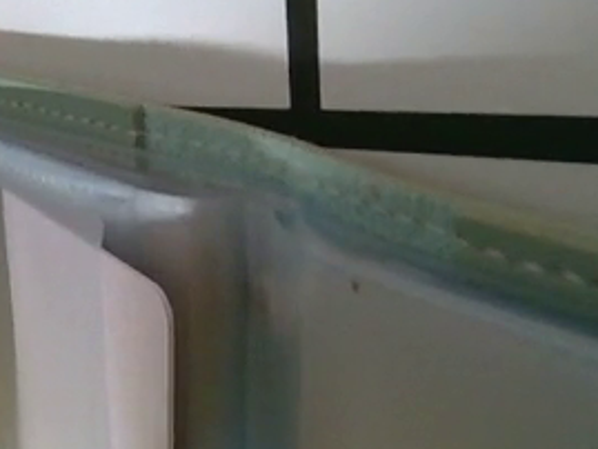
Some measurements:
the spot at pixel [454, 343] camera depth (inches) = 3.3
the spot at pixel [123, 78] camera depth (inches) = 4.3
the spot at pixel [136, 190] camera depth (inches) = 3.9
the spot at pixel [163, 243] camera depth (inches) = 3.9
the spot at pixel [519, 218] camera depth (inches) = 3.2
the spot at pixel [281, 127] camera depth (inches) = 3.8
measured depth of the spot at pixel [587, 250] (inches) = 3.0
